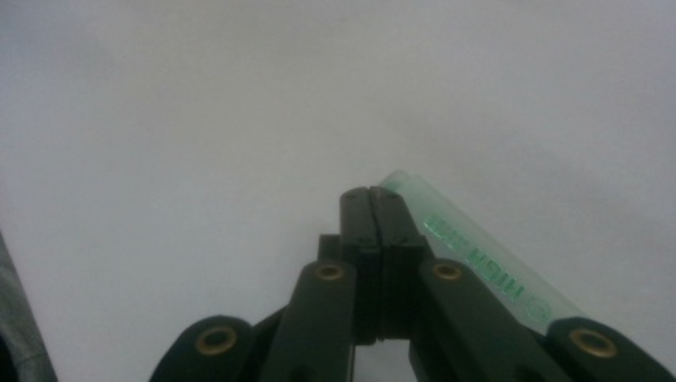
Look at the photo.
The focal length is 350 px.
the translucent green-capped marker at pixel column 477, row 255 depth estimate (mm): 103
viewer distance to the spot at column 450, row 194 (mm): 140
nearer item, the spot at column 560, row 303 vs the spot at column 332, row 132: spot at column 560, row 303
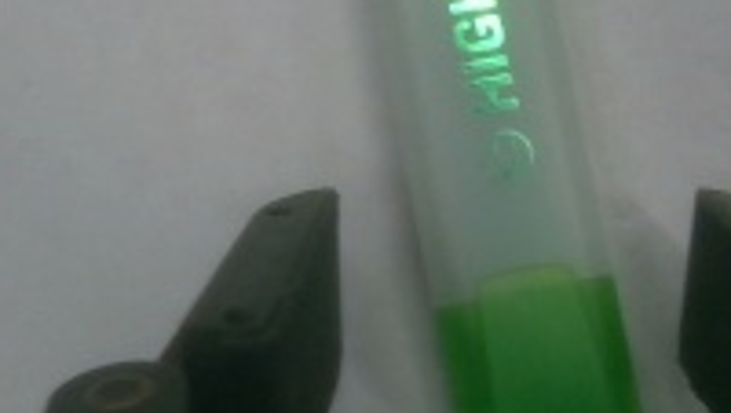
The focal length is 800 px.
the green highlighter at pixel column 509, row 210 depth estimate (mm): 106
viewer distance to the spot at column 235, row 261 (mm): 81
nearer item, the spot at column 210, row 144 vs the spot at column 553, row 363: spot at column 553, row 363
